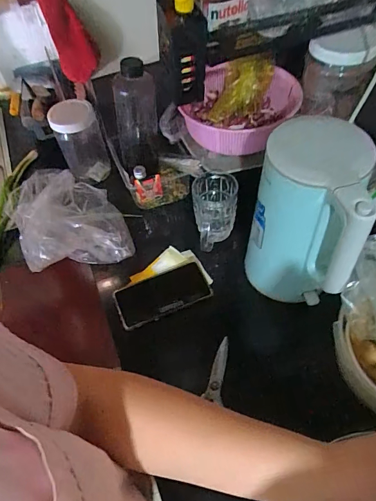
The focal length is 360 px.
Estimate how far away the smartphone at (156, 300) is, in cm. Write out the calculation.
Opposite edges: (118, 314), (206, 278)
True size across the line of sight ≈ 16.5 cm
Size in pixels = √((206 − 118)² + (314 − 278)²) = 95 px
Depth = focal length × true size ÷ size in pixels = 360 × 16.5 ÷ 95 = 62.5 cm
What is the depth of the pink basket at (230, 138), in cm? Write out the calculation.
Opposite edges: (178, 107), (300, 107)
True size across the line of sight ≈ 22.1 cm
Size in pixels = 300 − 178 = 122 px
Depth = focal length × true size ÷ size in pixels = 360 × 22.1 ÷ 122 = 65.2 cm
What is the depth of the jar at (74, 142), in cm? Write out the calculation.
Opposite edges: (63, 101), (100, 182)
True size across the line of sight ≈ 19.1 cm
Size in pixels = √((100 − 63)² + (182 − 101)²) = 89 px
Depth = focal length × true size ÷ size in pixels = 360 × 19.1 ÷ 89 = 77.3 cm
